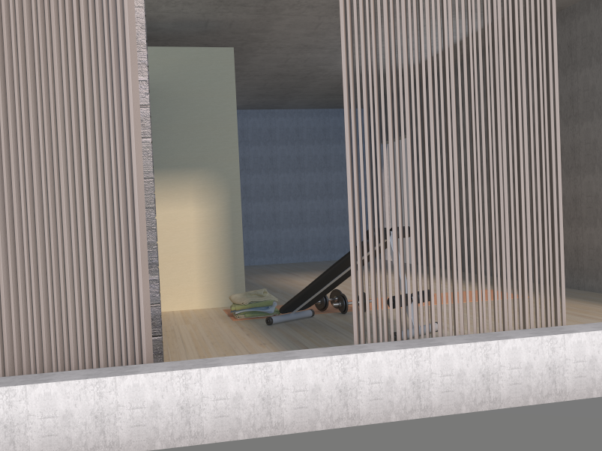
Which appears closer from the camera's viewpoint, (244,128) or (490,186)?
(490,186)

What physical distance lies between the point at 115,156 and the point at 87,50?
45 cm

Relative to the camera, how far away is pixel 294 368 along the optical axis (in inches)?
109

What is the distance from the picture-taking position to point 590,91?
6.28 m

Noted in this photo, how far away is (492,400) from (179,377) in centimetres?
140

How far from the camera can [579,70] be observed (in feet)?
21.0

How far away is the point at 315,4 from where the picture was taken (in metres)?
6.08

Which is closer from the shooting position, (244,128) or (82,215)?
(82,215)

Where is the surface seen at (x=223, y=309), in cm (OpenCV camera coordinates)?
(-73, 80, 625)

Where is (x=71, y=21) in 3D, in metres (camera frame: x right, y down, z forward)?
(-0.96, -0.85, 2.77)

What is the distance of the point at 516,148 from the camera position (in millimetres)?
3298

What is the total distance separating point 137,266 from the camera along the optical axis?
2860mm

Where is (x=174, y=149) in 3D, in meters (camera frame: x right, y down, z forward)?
(-1.21, -0.72, 6.33)

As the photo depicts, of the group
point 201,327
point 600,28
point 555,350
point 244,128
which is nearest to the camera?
point 555,350

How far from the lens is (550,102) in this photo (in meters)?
3.28

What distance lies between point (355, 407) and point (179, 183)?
3.96 meters

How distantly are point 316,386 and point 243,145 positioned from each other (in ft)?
30.5

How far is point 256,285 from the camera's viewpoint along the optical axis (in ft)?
27.6

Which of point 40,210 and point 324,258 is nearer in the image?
point 40,210

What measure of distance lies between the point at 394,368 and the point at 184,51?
14.5 feet

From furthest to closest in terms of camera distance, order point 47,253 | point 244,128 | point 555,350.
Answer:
point 244,128, point 555,350, point 47,253

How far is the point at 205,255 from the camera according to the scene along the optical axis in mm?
6407

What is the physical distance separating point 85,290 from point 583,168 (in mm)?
5196
